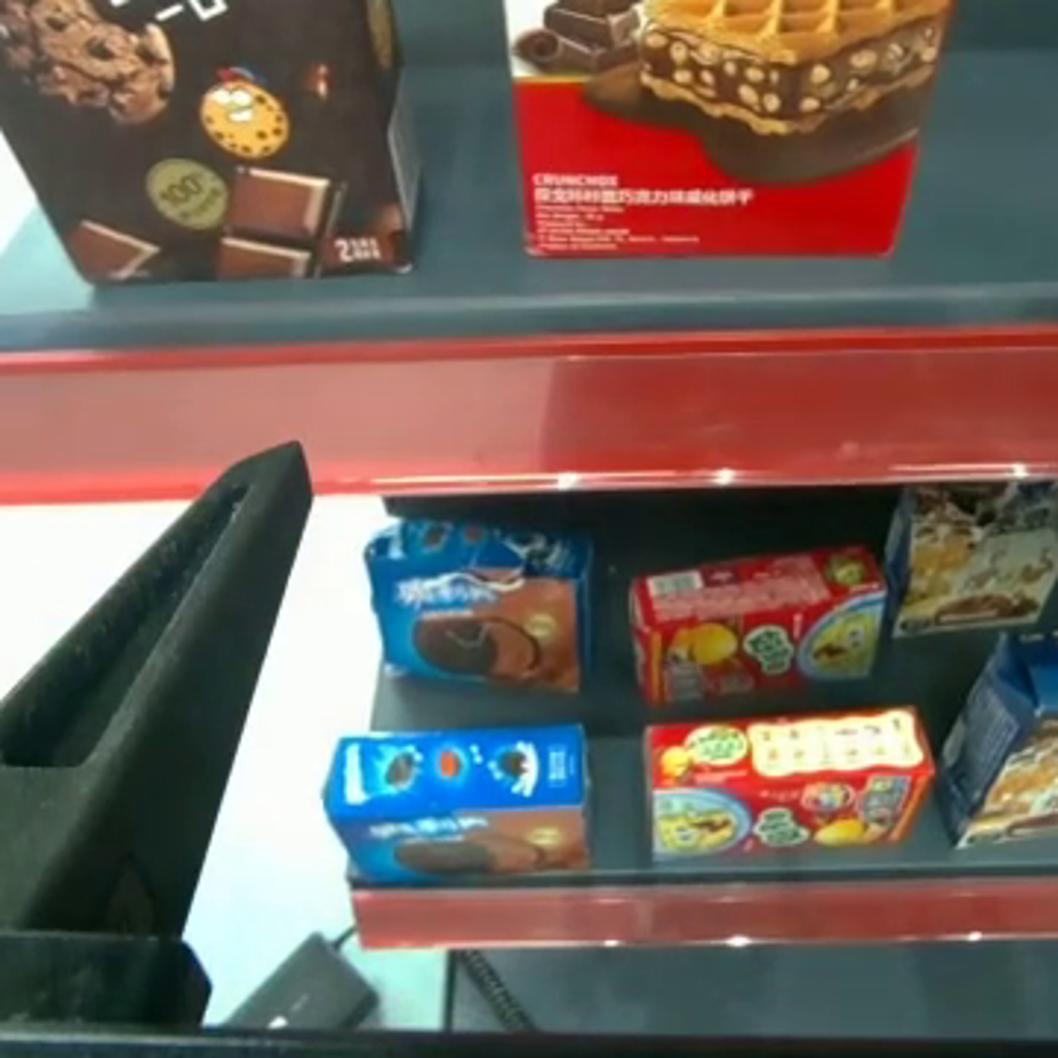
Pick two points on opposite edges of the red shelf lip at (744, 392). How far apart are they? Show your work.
Physical size: about 3.7 cm
Edges: (743, 332), (746, 485)
Size in the image = sqrt((746 - 743)^2 + (485 - 332)^2) = 153 px
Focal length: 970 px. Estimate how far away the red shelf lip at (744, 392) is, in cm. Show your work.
Distance = focal length * physical size / size in the image = 970 * 3.7 / 153 = 23.5 cm
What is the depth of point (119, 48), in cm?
17.9
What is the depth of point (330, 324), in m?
0.21
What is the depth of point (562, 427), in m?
0.22
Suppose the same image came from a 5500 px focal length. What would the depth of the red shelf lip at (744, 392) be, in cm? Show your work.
Distance = focal length * physical size / size in the image = 5500 * 3.7 / 153 = 133.0 cm
